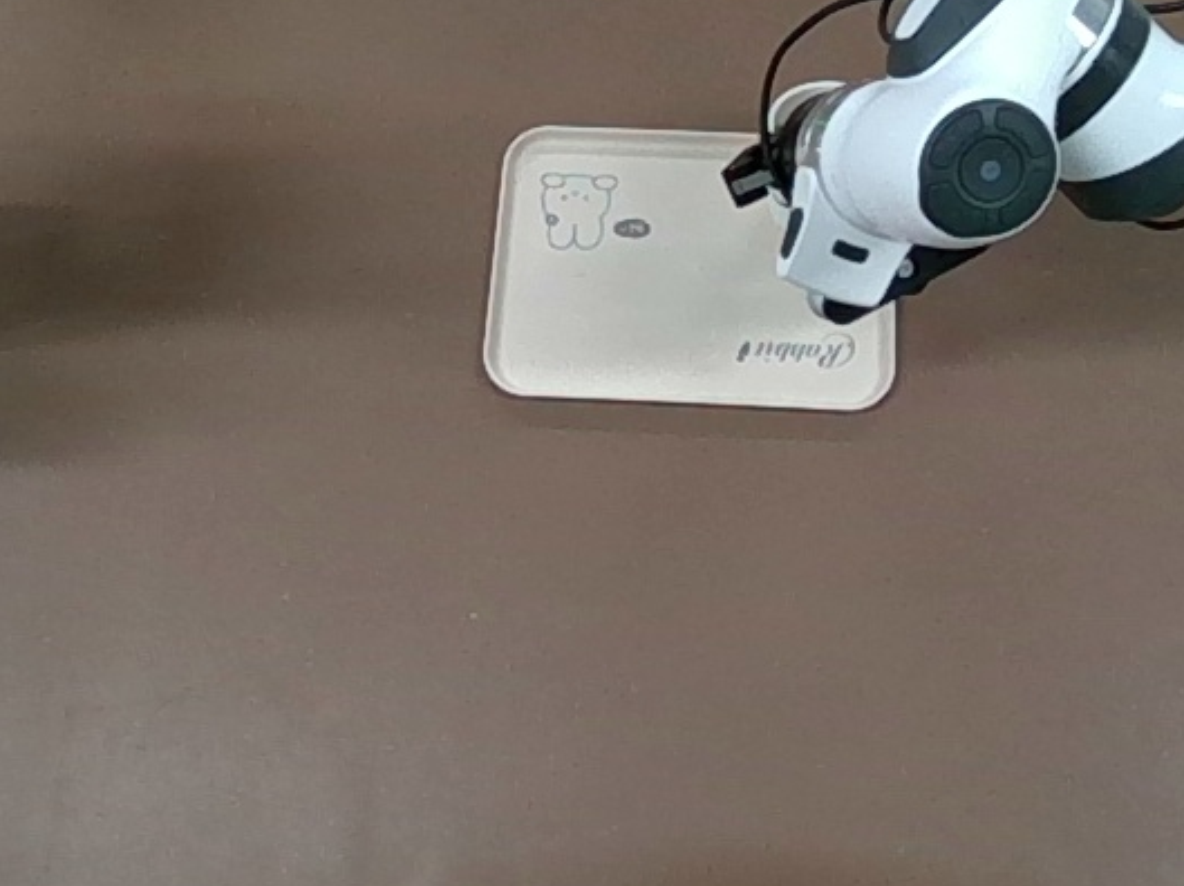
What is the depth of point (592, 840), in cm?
99.4
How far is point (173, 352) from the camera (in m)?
1.119
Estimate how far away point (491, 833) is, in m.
0.996
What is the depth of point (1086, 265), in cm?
112.9
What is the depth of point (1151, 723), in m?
1.010
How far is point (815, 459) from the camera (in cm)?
108.0
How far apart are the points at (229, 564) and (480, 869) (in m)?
0.277
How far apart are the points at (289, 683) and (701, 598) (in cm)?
29.3
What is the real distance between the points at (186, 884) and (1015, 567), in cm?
60.4
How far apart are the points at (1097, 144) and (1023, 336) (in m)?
0.370
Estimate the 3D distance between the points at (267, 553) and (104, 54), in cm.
44.4
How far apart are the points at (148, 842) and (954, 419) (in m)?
0.630
